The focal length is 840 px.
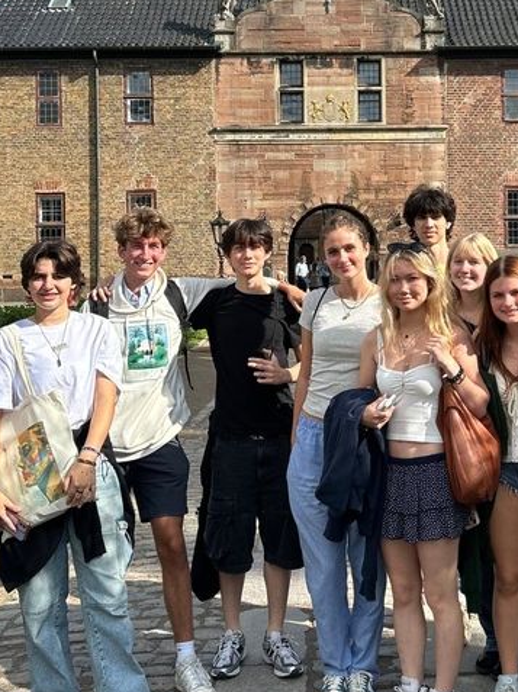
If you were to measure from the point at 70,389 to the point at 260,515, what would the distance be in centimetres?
126

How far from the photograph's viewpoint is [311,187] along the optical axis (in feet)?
81.3

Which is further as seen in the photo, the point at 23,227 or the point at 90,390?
the point at 23,227

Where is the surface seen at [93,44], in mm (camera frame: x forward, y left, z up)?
(24581, 4913, 8946)

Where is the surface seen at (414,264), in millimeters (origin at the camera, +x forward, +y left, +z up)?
(3600, -675, 353)

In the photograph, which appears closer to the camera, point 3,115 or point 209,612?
point 209,612

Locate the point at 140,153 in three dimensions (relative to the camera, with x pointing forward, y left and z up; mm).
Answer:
(24929, 3530, 5753)

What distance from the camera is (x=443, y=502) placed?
3.68 metres

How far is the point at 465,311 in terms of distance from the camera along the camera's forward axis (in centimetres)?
419

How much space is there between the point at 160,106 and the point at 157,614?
21.3m

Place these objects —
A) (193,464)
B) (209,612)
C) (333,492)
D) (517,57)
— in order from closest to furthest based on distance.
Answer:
(333,492), (209,612), (193,464), (517,57)

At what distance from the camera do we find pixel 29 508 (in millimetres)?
3806

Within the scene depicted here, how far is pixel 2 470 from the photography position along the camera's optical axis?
384cm

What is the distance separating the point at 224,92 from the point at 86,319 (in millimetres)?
22014

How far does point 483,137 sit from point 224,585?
22.1 m

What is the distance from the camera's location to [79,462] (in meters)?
3.75

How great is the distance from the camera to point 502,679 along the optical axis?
396cm

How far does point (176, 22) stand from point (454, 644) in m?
24.6

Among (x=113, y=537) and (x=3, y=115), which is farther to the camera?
(x=3, y=115)

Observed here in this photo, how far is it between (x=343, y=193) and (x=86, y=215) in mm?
7661

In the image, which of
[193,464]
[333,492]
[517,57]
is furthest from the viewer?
[517,57]

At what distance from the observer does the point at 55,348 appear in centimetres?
388

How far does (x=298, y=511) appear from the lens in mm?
4211
